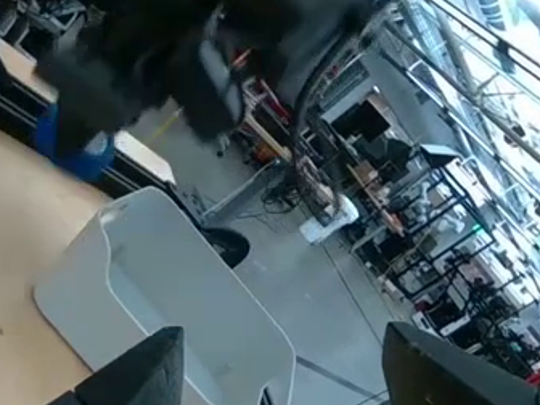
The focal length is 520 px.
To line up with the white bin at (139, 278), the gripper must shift left.
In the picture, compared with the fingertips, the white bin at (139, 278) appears higher.
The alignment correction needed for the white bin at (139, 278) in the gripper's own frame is 9.7 cm left and 13.0 cm down.
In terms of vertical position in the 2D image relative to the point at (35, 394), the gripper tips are further up.
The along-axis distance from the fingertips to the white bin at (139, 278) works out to 33.8 cm.
